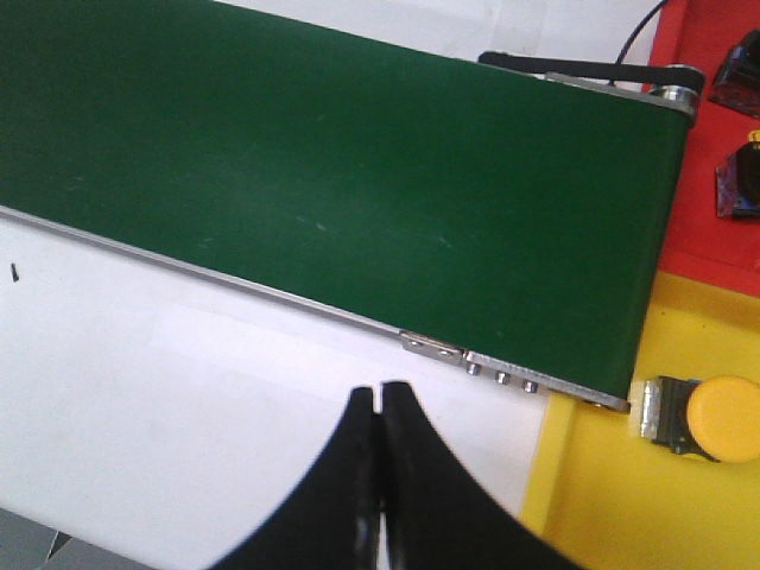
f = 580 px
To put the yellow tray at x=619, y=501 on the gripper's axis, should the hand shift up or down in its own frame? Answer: Down.
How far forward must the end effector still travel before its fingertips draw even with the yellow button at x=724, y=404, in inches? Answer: 4.7in.
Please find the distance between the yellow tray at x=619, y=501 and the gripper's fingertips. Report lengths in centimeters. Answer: 25.8cm.
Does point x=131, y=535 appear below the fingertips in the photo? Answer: Yes.
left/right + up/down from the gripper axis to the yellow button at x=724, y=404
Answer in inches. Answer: 5.9in right, 2.9in down.
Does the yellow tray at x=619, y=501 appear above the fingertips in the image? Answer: No.
